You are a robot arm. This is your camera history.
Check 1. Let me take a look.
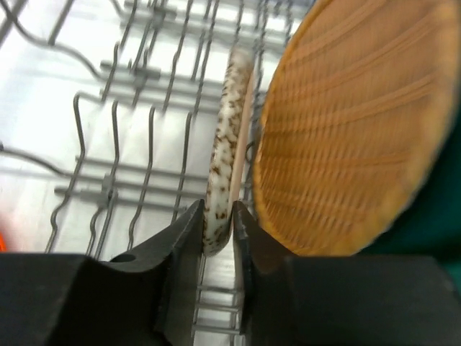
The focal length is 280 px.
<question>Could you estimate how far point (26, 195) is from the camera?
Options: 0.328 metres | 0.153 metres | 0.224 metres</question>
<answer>0.224 metres</answer>
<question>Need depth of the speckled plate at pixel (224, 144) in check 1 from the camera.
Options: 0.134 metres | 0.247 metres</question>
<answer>0.134 metres</answer>
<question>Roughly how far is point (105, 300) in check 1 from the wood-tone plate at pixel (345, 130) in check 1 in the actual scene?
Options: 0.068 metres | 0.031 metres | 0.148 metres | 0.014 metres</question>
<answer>0.148 metres</answer>
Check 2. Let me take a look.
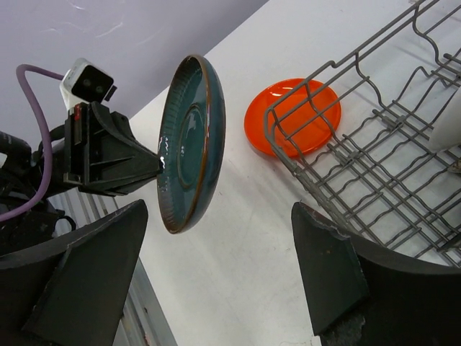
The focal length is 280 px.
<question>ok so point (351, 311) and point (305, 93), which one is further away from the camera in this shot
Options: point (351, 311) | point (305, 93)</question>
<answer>point (305, 93)</answer>
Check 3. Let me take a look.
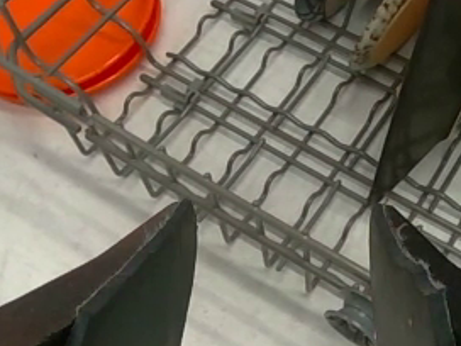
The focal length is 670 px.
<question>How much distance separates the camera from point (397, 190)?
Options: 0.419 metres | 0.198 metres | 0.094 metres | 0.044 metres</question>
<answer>0.419 metres</answer>
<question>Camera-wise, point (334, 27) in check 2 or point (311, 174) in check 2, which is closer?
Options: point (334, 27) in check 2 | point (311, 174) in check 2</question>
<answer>point (311, 174) in check 2</answer>
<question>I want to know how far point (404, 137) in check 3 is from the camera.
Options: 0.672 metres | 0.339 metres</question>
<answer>0.339 metres</answer>
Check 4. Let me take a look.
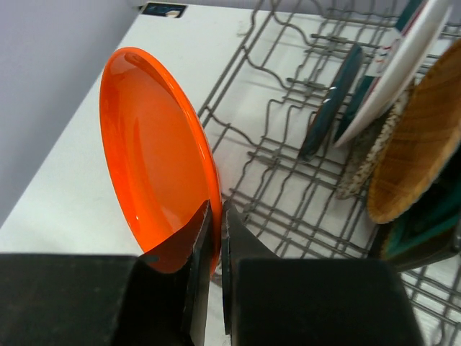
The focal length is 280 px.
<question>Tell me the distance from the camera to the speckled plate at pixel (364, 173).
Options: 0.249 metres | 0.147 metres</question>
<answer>0.249 metres</answer>
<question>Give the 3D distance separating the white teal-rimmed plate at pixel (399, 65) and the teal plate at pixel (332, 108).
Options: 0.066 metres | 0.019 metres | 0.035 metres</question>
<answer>0.066 metres</answer>
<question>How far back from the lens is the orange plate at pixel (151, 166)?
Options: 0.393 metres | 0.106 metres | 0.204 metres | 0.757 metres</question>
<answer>0.204 metres</answer>
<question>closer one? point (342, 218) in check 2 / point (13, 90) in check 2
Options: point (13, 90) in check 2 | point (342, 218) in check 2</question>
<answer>point (342, 218) in check 2</answer>
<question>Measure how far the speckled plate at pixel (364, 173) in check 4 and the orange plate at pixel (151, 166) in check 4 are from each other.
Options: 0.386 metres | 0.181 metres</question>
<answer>0.181 metres</answer>
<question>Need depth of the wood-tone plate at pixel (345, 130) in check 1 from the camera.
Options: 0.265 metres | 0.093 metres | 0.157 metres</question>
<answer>0.157 metres</answer>
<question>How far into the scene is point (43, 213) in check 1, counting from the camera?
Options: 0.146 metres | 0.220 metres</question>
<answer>0.220 metres</answer>
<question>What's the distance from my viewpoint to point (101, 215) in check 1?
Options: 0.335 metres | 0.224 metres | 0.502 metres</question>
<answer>0.224 metres</answer>
